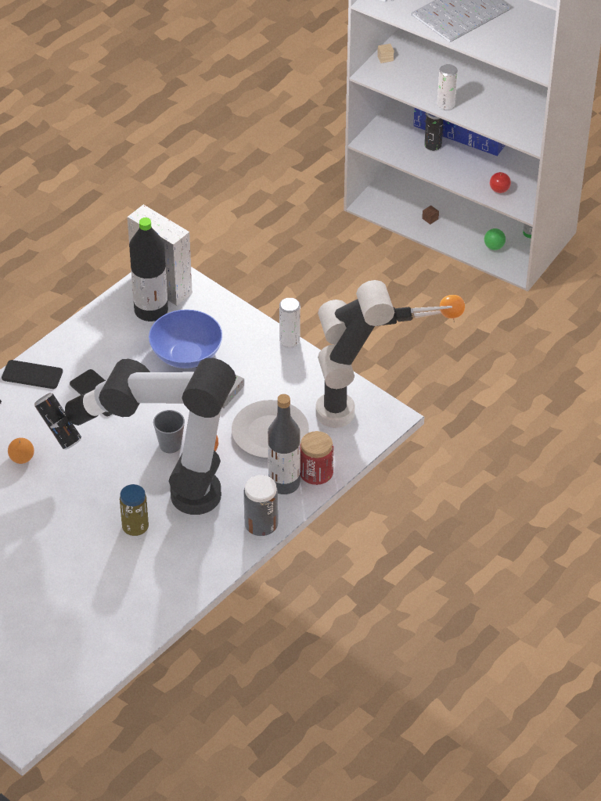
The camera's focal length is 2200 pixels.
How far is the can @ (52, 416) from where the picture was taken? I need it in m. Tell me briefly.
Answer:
From the viewpoint of this photo, the can @ (52, 416) is 5.22 m away.
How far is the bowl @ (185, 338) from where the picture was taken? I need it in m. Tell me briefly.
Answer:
From the viewpoint of this photo, the bowl @ (185, 338) is 5.61 m away.
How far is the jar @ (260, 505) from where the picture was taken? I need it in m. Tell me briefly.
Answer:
From the viewpoint of this photo, the jar @ (260, 505) is 5.10 m away.
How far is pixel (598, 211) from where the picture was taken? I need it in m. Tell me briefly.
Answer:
From the viewpoint of this photo, pixel (598, 211) is 6.92 m away.
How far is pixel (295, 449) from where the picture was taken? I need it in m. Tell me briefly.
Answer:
From the viewpoint of this photo, pixel (295, 449) is 5.17 m away.
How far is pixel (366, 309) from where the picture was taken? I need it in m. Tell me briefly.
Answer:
From the viewpoint of this photo, pixel (366, 309) is 5.15 m away.
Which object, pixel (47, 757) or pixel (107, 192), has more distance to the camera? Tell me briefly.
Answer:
Depth comparison of pixel (47, 757) and pixel (107, 192): the farther is pixel (107, 192).
